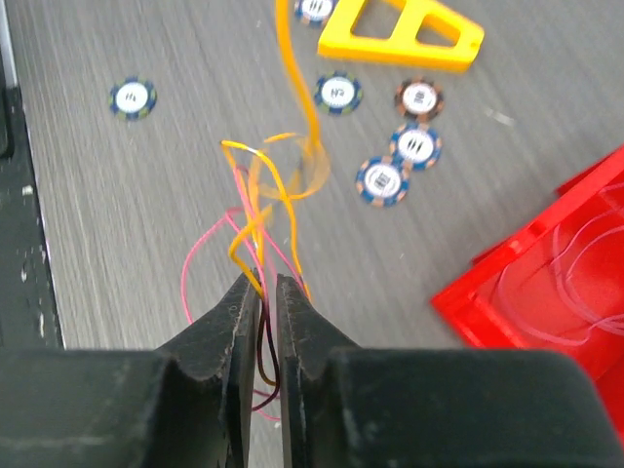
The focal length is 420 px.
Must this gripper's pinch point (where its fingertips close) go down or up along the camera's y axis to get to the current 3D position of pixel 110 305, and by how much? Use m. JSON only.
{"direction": "down", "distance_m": 0.035}

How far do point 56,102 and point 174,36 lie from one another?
0.387 ft

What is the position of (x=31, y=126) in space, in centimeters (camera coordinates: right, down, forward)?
(-23.6, -9.1, 33.3)

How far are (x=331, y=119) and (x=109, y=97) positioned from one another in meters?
0.190

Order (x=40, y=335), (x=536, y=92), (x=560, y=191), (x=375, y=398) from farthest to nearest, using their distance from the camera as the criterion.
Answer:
(x=536, y=92), (x=560, y=191), (x=40, y=335), (x=375, y=398)

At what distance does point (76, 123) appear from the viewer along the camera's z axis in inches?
13.24

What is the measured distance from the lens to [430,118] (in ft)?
1.157

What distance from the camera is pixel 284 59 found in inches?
14.24

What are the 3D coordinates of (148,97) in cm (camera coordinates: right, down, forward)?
(-13.8, -11.6, 34.4)

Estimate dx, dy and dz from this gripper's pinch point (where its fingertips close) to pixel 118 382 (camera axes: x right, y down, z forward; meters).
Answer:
(0.001, -0.006, -0.117)

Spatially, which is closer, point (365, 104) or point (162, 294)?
point (162, 294)

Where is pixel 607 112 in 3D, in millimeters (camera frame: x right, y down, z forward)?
(240, -99, 364)

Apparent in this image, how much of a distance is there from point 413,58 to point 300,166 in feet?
0.438

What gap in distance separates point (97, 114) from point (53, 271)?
0.447ft

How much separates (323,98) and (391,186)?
0.310 ft

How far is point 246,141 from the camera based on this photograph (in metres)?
0.339

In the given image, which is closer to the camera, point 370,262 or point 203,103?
point 370,262

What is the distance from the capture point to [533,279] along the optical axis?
0.315 m

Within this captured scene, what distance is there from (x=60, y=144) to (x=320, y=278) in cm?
23.9

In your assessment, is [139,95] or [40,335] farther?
[139,95]

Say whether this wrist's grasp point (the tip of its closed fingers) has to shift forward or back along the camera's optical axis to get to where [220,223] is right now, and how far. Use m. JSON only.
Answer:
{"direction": "forward", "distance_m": 0.168}

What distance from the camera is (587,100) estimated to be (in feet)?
1.202

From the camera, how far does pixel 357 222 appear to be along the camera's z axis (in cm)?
32.3

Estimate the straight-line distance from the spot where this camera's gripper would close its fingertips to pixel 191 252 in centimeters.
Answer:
17.6

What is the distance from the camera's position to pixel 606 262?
32.1 centimetres

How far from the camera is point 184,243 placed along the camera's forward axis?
1.019ft

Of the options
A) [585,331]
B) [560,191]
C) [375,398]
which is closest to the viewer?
[375,398]
